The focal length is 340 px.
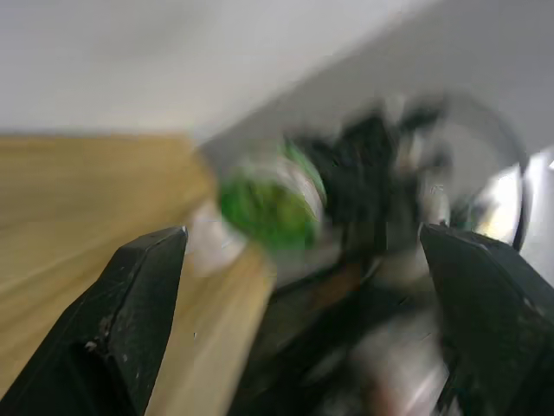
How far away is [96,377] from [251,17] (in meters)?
0.318

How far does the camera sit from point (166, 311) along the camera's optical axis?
84 mm

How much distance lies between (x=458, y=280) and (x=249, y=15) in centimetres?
29.3

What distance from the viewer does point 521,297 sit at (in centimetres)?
6.1

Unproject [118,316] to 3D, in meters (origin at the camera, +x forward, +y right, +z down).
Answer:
(0.060, -0.028, 0.019)

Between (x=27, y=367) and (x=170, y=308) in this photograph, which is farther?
(x=170, y=308)

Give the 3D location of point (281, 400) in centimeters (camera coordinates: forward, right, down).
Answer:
(79.4, 1.5, 45.4)

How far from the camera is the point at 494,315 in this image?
0.223 feet

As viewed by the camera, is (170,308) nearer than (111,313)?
No

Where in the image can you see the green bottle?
[265, 208]

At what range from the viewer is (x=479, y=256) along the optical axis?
7.4 centimetres

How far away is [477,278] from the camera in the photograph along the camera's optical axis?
0.244ft

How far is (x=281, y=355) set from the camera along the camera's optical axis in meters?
0.848

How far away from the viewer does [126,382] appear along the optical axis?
0.062 metres

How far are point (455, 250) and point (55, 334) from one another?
0.088m

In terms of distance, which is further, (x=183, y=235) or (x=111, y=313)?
(x=183, y=235)

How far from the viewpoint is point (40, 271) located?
0.195m
